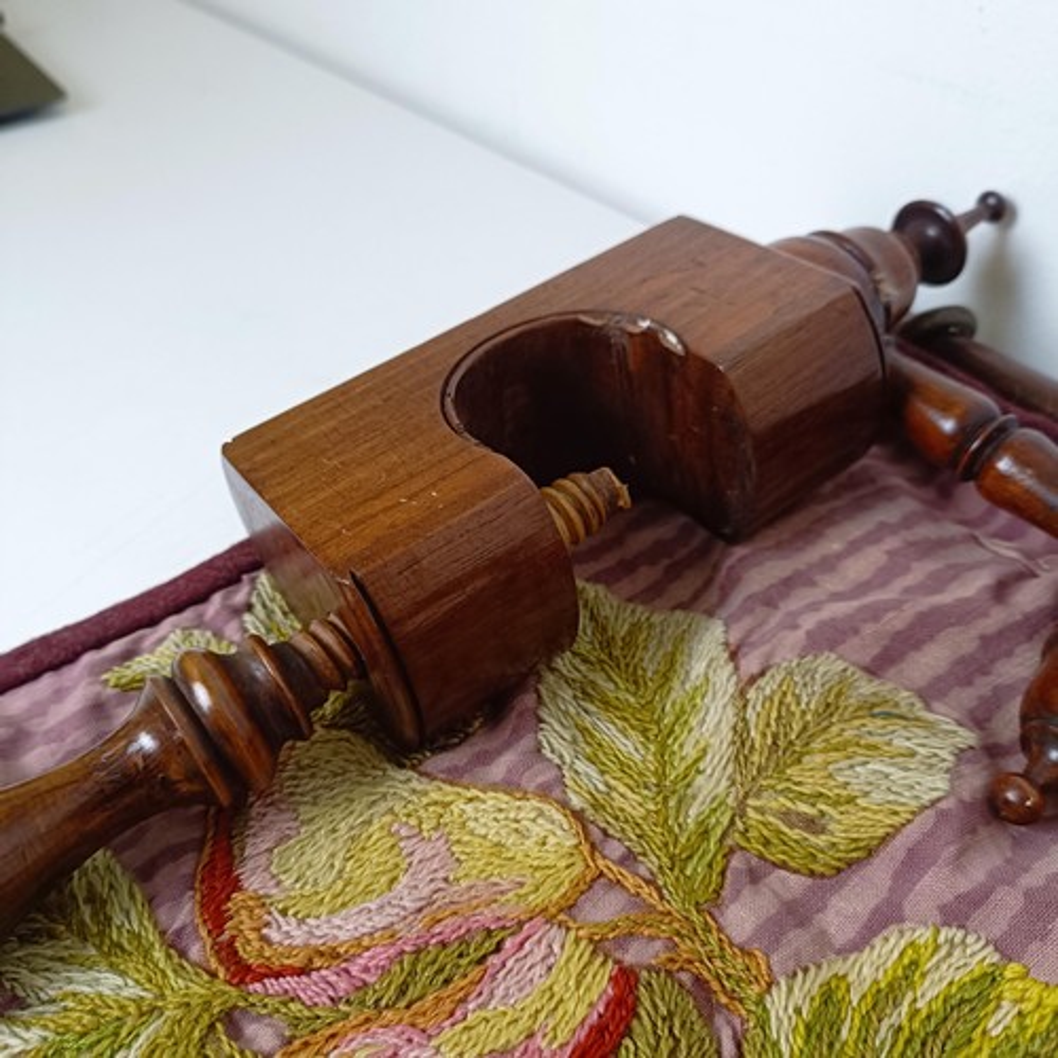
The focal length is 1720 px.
[request] The threaded wooden screw is how far from the camera, in centimeters? Just the number.
[reply] 28.3
[request] Find the depth of the wooden finial at pixel <944, 233>. Answer in centimeters. Just the number.
[reply] 33.9
[request] How far back from the lens is the walnut wood block, in centimeters? Just the number.
[reply] 31.4
[request] How far into the scene is the spot at <955, 824>, counting from the camera, in centimeters? Just the number.
[reply] 26.4
[request] Which lies at the greater depth: the spot at <62, 663> or the spot at <722, 161>?
[reply] spot at <722, 161>
[request] I want to know how far the spot at <625, 527> is from the camera. Answer in centimeters. Just the number.
[reply] 32.2
[request] How far from the wooden finial at pixel <944, 233> is the threaded wooden screw at pixel <585, 502>, in centimeters? Just the number.
[reply] 10.6
